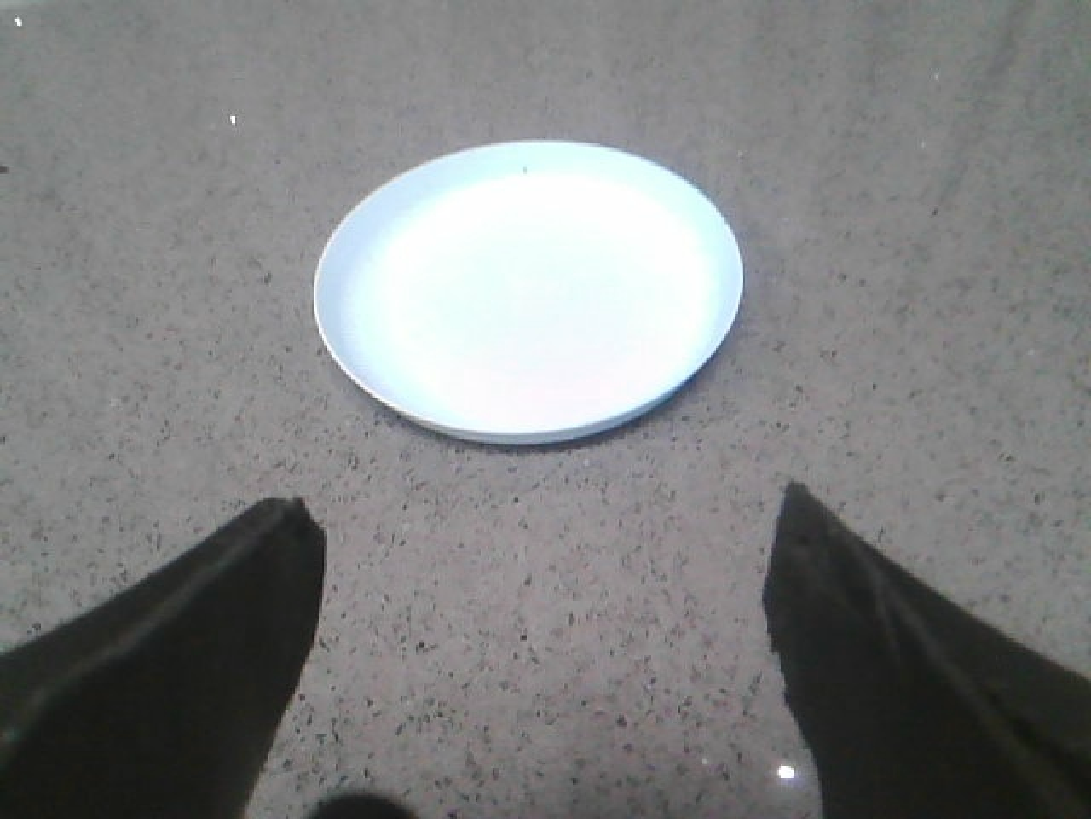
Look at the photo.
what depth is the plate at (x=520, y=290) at 38.4 centimeters
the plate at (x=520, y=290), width 18.2 centimeters
